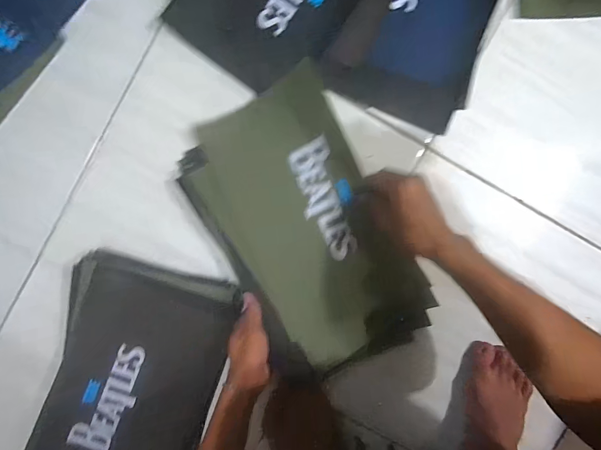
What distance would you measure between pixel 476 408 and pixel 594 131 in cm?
44.5

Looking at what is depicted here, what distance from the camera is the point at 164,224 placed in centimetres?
53.2

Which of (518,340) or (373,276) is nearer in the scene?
(518,340)

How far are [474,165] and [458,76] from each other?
125mm

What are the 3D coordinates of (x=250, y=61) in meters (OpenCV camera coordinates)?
(-0.068, -0.226, 0.510)

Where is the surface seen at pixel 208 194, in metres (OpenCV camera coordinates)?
(-0.123, -0.041, 0.500)

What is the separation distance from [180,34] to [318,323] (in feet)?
1.408

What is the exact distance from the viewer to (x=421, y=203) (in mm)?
400

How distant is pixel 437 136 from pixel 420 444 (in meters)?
0.443

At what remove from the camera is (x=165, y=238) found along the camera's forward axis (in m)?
0.533

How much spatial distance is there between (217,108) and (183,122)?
5.2 cm

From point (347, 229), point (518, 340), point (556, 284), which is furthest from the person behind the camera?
point (556, 284)

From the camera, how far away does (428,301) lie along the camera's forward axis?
50.1 centimetres

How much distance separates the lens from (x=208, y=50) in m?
0.503

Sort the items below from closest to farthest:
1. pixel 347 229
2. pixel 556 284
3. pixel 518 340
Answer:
pixel 518 340, pixel 347 229, pixel 556 284

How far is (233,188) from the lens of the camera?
497 mm

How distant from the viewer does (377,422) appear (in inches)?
21.21

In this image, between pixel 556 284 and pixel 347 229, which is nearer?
pixel 347 229

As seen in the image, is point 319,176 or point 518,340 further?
point 319,176

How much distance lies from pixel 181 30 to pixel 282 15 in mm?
137

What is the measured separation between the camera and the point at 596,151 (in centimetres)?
54.7

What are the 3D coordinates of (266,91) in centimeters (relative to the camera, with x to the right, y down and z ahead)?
(-4.7, -18.8, 51.7)

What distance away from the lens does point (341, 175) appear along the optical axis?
48.2cm
